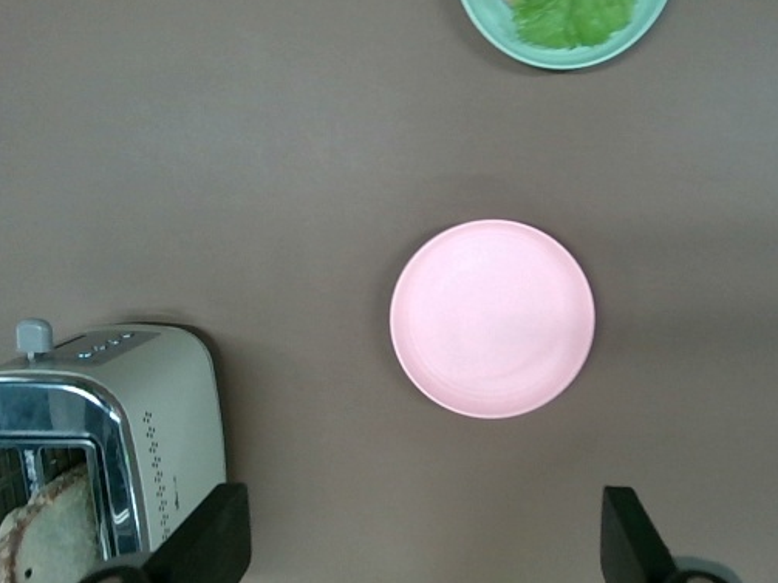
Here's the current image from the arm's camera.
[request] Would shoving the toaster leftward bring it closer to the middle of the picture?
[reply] no
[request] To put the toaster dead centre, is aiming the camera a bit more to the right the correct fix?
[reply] no
